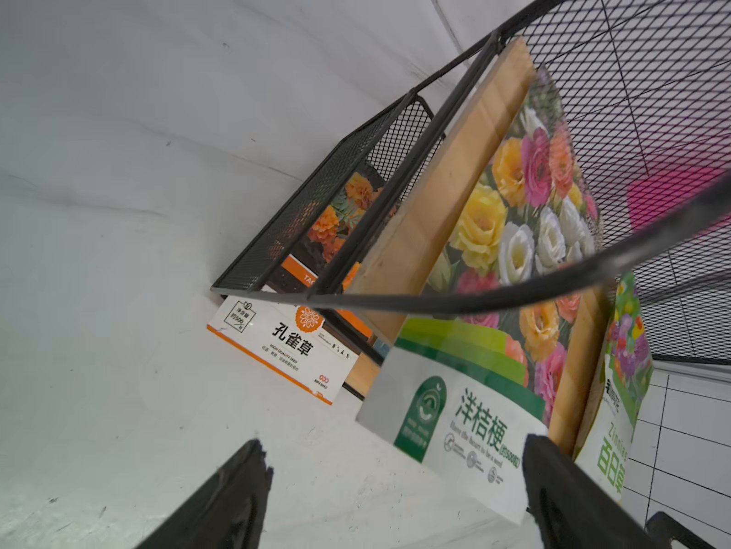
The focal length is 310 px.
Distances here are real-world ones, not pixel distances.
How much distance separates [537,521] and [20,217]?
0.25 metres

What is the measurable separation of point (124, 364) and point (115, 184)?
100mm

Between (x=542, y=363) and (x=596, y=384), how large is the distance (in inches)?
2.91

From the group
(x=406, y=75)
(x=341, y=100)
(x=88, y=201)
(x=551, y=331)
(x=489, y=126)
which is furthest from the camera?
(x=406, y=75)

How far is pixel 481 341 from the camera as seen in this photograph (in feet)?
0.39

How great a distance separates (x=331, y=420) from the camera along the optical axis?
27.5 cm

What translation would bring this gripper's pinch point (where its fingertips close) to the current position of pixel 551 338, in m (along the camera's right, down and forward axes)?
(0.093, -0.019, 0.061)

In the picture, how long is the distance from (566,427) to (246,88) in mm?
294

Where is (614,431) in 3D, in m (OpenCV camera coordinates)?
(0.163, 0.096, 0.192)

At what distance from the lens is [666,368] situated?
0.62 m

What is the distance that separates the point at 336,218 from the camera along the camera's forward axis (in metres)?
0.25

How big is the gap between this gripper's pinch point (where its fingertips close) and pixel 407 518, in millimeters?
308

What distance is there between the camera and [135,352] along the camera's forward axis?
195 mm

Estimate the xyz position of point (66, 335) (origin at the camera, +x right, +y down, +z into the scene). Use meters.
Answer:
(-0.164, 0.031, 0.178)

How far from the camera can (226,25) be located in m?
0.22

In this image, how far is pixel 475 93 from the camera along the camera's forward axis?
0.413ft

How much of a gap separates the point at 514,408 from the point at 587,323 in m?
0.10

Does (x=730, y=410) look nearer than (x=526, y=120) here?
No

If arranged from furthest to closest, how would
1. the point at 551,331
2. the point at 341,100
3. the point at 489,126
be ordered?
the point at 341,100 > the point at 551,331 > the point at 489,126

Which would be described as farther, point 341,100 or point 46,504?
point 341,100

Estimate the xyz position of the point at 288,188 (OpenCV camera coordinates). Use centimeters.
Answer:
(-6.0, -6.4, 24.7)

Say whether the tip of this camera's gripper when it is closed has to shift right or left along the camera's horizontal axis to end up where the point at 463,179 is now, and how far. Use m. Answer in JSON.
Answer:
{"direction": "right", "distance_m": 0.032}

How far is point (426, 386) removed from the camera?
4.03 inches

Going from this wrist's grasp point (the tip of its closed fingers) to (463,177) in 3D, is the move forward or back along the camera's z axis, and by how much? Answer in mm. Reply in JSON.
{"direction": "forward", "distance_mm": 19}

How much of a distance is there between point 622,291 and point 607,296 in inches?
0.62

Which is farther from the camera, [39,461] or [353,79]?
[353,79]

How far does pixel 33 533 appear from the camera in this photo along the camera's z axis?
172mm
